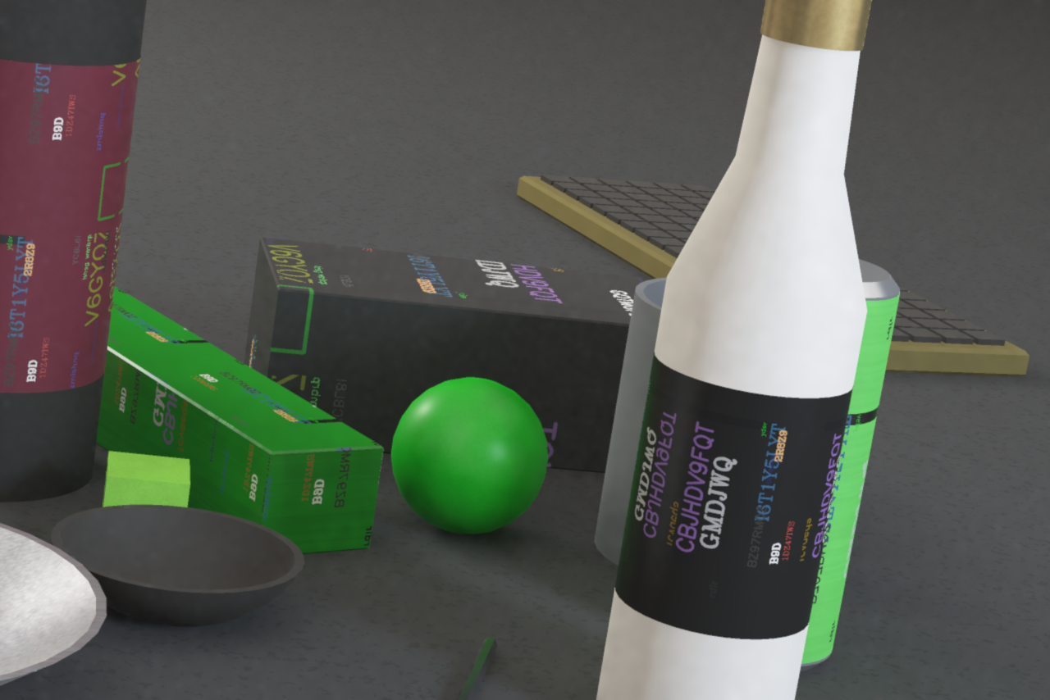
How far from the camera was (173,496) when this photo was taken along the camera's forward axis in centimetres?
88.3

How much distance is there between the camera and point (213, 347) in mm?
1013

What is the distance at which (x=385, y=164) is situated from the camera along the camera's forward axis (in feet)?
5.362

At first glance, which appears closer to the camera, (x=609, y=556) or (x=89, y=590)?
(x=89, y=590)

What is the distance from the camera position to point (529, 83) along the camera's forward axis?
2.047 m

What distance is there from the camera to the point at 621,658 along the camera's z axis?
0.797 m

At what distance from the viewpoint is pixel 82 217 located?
908 millimetres

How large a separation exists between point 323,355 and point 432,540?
0.112 m

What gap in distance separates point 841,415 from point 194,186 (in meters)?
0.768

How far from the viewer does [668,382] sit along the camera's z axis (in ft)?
2.543

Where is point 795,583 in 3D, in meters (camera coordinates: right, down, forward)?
(0.080, 0.069, 0.783)

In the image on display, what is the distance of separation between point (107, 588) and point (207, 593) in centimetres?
3.2

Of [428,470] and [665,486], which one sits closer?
[665,486]

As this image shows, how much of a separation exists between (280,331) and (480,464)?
13.0cm

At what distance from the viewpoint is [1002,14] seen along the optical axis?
3.132m

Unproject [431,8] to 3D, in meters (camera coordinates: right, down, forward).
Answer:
(-0.084, -0.310, 2.395)

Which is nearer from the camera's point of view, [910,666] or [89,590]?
[89,590]
